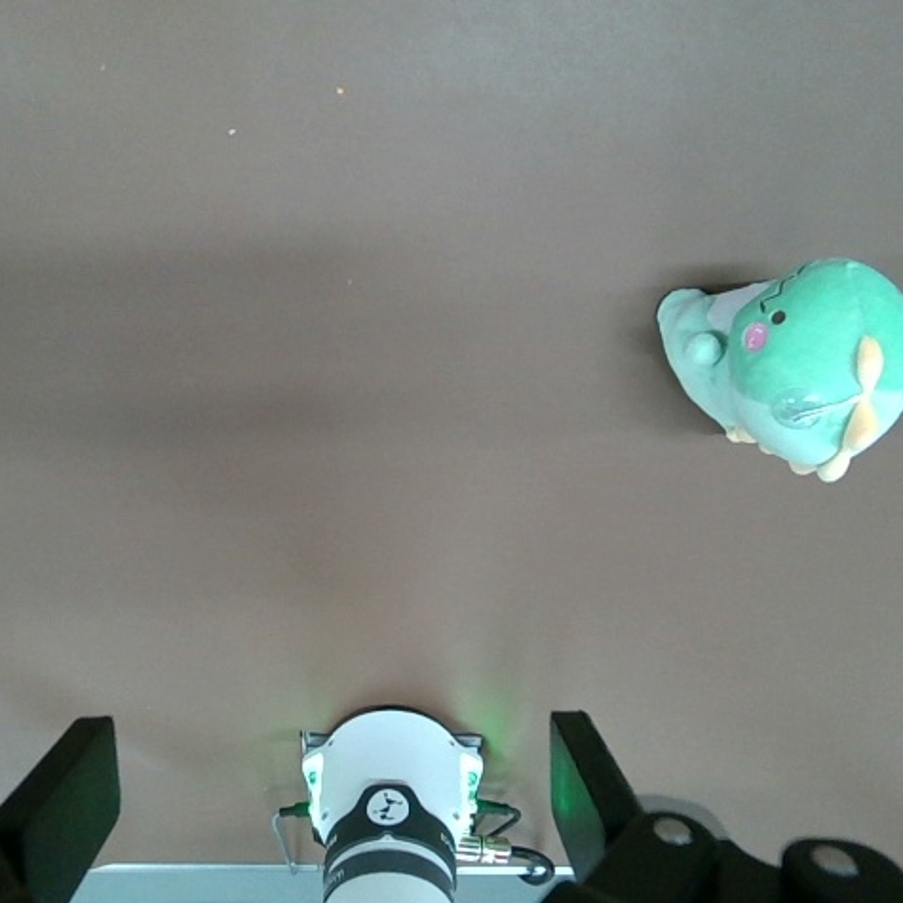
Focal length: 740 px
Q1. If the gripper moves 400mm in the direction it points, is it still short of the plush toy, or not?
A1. Nope

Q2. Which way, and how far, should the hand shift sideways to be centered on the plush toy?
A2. I'd say 254mm to the right.

